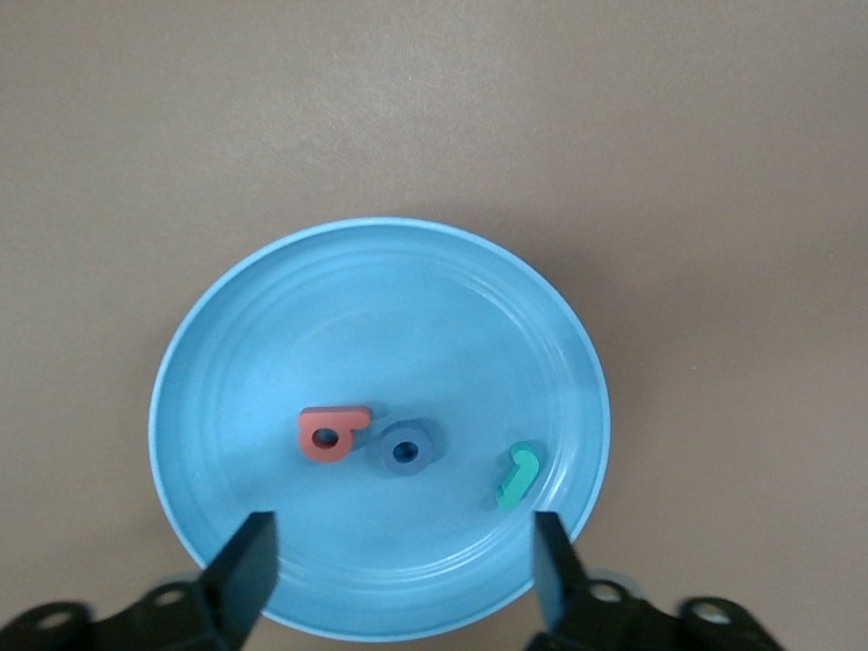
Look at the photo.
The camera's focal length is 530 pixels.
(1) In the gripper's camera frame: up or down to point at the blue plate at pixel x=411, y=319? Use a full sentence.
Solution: Going by the hand-eye camera, the hand must shift toward the blue plate up.
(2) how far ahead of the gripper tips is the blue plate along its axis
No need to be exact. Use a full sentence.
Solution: Only counting the approach direction, the blue plate is forward of the fingertip plane by 7 cm.
